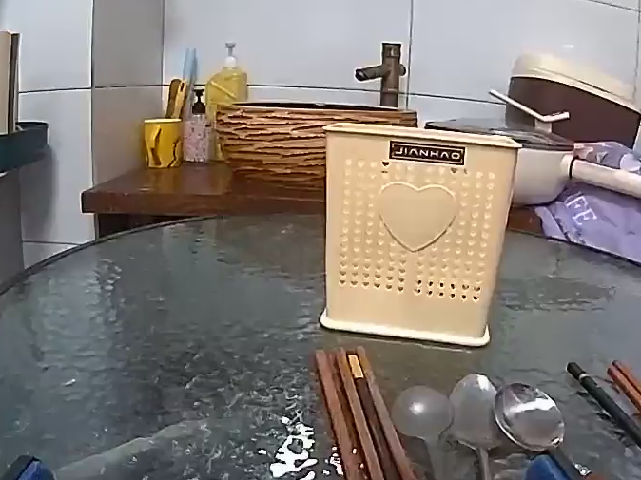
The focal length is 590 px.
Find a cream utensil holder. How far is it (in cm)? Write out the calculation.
Position in the image: (412, 239)
Endpoints: (405, 338), (423, 130)
Size in the image = √((423 - 405)² + (338 - 130)²) = 209 px
Physical size ≈ 15.9 cm
Distance = focal length × physical size / size in the image = 590 × 15.9 / 209 = 44.9 cm
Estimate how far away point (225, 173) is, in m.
1.161
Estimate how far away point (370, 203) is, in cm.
41.9
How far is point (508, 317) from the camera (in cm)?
49.6
